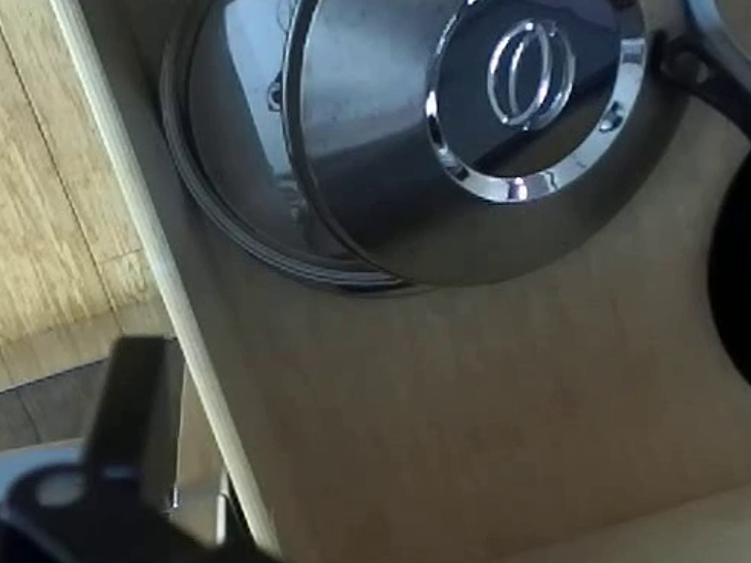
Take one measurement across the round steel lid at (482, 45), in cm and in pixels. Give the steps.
Actual size ≈ 20.5 cm
Endpoints: (291, 45), (653, 45)
Size in the image = 653 − 291 = 362 px
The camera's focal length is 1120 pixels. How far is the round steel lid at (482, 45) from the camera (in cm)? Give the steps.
Distance from the camera = focal length × actual size / size in the image = 1120 × 20.5 / 362 = 63.4 cm
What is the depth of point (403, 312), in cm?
71.3
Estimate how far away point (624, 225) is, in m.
0.70
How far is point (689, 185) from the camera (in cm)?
69.1
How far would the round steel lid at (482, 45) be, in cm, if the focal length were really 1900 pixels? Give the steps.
Distance from the camera = focal length × actual size / size in the image = 1900 × 20.5 / 362 = 107.6 cm
